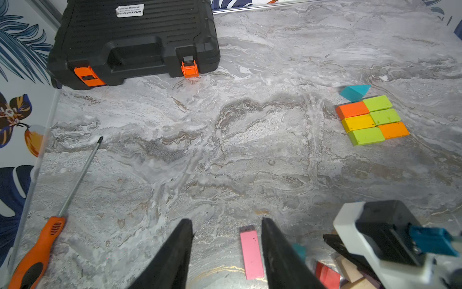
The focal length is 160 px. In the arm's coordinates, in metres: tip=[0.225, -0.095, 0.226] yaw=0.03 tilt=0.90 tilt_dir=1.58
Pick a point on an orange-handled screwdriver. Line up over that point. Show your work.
Orange-handled screwdriver: at (42, 248)
Spot straight below the gripper: (225, 219)
Error right in the picture ≈ -0.301 m
Error up in the picture ≈ -0.038 m
Picture right, in the arm's axes = (cos(yaw), sin(yaw)) = (cos(0.03), sin(0.03)) = (1.000, 0.030)
Picture up, in the arm's axes = (-sin(yaw), cos(yaw)) = (-0.030, 1.000)
Move = error right · picture right + error up · picture up = -0.301 · (1.000, 0.030) + (-0.038) · (-0.030, 1.000) = (-0.300, -0.047) m
Goal = tip + move = (0.225, -0.095) + (-0.300, -0.047) = (-0.075, -0.142) m
Length of the move = √((-0.300)² + (-0.047)²) = 0.304 m
Lined up before the move (within 0.02 m)? 0.304 ≥ 0.02, so no
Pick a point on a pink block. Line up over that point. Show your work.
Pink block: at (249, 237)
Spot straight below the gripper: (225, 219)
Error right in the picture ≈ 0.040 m
Error up in the picture ≈ -0.025 m
Picture right, in the arm's axes = (cos(yaw), sin(yaw)) = (cos(0.03), sin(0.03)) = (1.000, 0.030)
Picture up, in the arm's axes = (-sin(yaw), cos(yaw)) = (-0.030, 1.000)
Move = error right · picture right + error up · picture up = 0.040 · (1.000, 0.030) + (-0.025) · (-0.030, 1.000) = (0.041, -0.024) m
Goal = tip + move = (0.225, -0.095) + (0.041, -0.024) = (0.266, -0.119) m
Length of the move = √(0.041² + (-0.024)²) = 0.048 m
Lined up before the move (within 0.02 m)? 0.048 ≥ 0.02, so no
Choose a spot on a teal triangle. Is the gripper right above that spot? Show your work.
Teal triangle: at (361, 88)
Spot straight below the gripper: (225, 219)
Error right in the picture ≈ 0.317 m
Error up in the picture ≈ 0.254 m
Picture right, in the arm's axes = (cos(yaw), sin(yaw)) = (cos(0.03), sin(0.03)) = (1.000, 0.030)
Picture up, in the arm's axes = (-sin(yaw), cos(yaw)) = (-0.030, 1.000)
Move = error right · picture right + error up · picture up = 0.317 · (1.000, 0.030) + 0.254 · (-0.030, 1.000) = (0.309, 0.264) m
Goal = tip + move = (0.225, -0.095) + (0.309, 0.264) = (0.534, 0.169) m
Length of the move = √(0.309² + 0.264²) = 0.406 m
Lined up (within 0.02 m)? 0.406 ≥ 0.02, so no
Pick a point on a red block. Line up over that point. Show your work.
Red block: at (328, 276)
Spot straight below the gripper: (225, 219)
Error right in the picture ≈ 0.161 m
Error up in the picture ≈ -0.076 m
Picture right, in the arm's axes = (cos(yaw), sin(yaw)) = (cos(0.03), sin(0.03)) = (1.000, 0.030)
Picture up, in the arm's axes = (-sin(yaw), cos(yaw)) = (-0.030, 1.000)
Move = error right · picture right + error up · picture up = 0.161 · (1.000, 0.030) + (-0.076) · (-0.030, 1.000) = (0.163, -0.071) m
Goal = tip + move = (0.225, -0.095) + (0.163, -0.071) = (0.388, -0.166) m
Length of the move = √(0.163² + (-0.071)²) = 0.178 m
Lined up before the move (within 0.02 m)? 0.178 ≥ 0.02, so no
